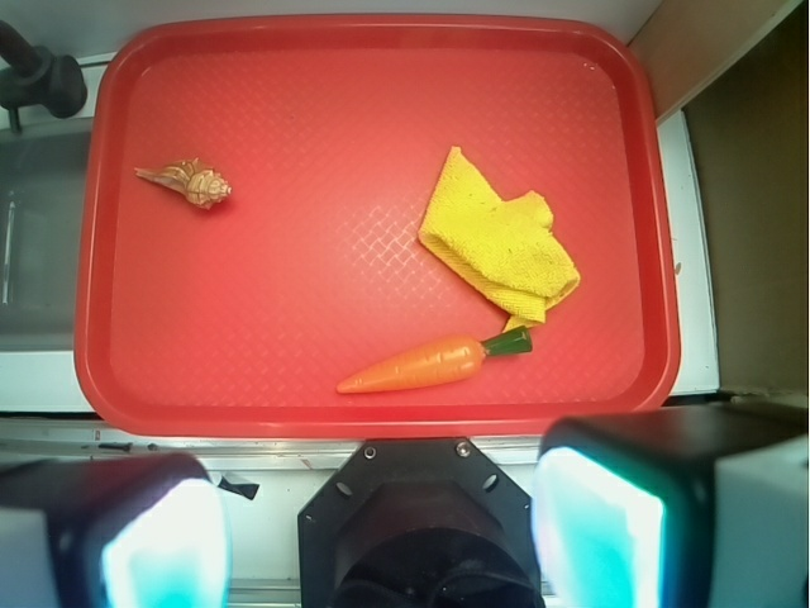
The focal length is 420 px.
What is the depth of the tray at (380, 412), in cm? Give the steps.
Physical span ~ 41.2 cm
Edge pixels: (84, 228), (668, 228)
Apparent span = 668 - 84 = 584 px
Distance = focal length * physical span / apparent span = 420 * 41.2 / 584 = 29.6 cm
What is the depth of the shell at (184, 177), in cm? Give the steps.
Physical span ~ 2.4 cm
Edge pixels: (178, 191), (194, 159)
Apparent span = sqrt((194 - 178)**2 + (191 - 159)**2) = 36 px
Distance = focal length * physical span / apparent span = 420 * 2.4 / 36 = 28.0 cm
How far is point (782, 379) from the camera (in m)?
0.243
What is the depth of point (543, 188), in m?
0.298
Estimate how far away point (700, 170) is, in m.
0.301
